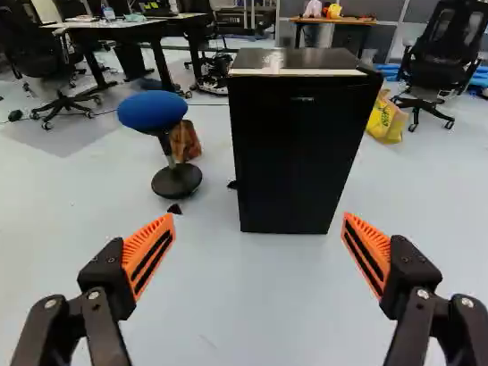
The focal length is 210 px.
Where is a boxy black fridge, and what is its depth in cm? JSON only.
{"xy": [301, 145], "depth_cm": 75.7}
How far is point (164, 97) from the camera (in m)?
1.001
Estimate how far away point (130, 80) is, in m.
3.060
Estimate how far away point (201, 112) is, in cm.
222.9
